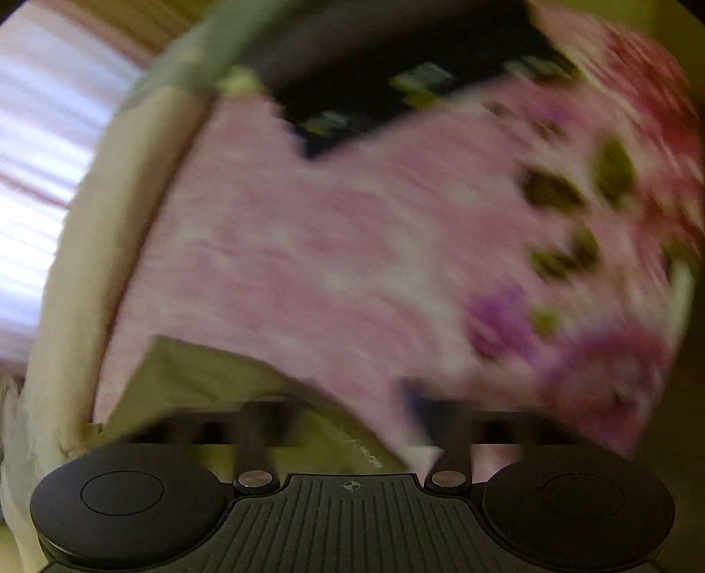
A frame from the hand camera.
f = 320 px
[request] Looking at this photo, what's the depth of point [396, 79]?
[reply] 265 millimeters
[request] How far is point [592, 321] from me, looking through this camera?
[reply] 188 millimeters
[request] From this vantage point, how far off is the bedspread at pixel [331, 229]?
[reply] 325 millimeters
[request] Distance of the dark garment at pixel [375, 66] from the lens?
[reply] 253 millimeters
[request] Compared to point [548, 131], how much farther from the lens is point [81, 314]?
[reply] 290 millimeters
[request] How far would I have to move to get from point [592, 321] to the bedspread at pixel [331, 229] in a straight line?
[reply] 250 millimeters
[request] Going by depth from the camera, is point [231, 341] the nearer one relative to point [420, 57]?
[reply] no
